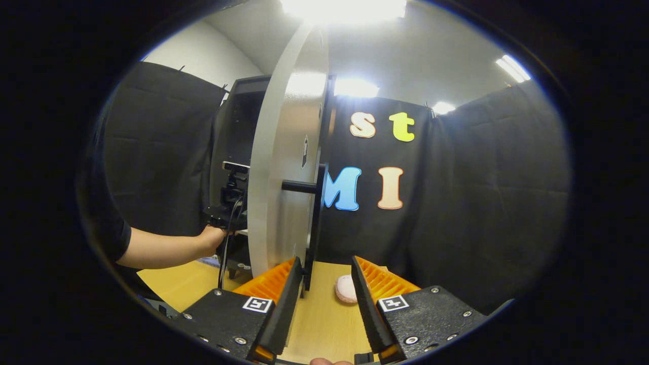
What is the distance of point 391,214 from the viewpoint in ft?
2.935

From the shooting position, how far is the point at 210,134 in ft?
3.028

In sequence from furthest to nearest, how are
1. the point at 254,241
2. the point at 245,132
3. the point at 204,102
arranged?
1. the point at 204,102
2. the point at 245,132
3. the point at 254,241

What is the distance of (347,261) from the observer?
2.872 feet

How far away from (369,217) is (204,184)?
1110mm

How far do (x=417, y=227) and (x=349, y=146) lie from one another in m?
0.711

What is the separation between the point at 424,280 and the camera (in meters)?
0.632

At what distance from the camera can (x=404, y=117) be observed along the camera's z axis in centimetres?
100.4

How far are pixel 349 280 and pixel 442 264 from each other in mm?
513

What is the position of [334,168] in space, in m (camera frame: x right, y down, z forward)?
(0.055, -0.124, 0.963)

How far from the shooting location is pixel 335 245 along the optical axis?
2.910ft

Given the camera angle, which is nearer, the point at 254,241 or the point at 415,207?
the point at 254,241

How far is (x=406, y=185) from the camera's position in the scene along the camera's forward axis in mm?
916

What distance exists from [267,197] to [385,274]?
0.106 meters

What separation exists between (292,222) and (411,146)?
1049mm

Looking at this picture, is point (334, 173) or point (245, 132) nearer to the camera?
point (245, 132)

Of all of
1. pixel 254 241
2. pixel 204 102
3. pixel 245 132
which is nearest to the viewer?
pixel 254 241

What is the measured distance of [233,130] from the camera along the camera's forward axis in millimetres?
507

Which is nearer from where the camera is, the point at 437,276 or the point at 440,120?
the point at 437,276

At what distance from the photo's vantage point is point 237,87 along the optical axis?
1.516 feet

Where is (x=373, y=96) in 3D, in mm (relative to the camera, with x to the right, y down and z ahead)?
(389, -831, 1096)

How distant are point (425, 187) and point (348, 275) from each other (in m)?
0.729

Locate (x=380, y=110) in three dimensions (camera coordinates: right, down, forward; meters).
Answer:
(0.411, -0.647, 1.045)
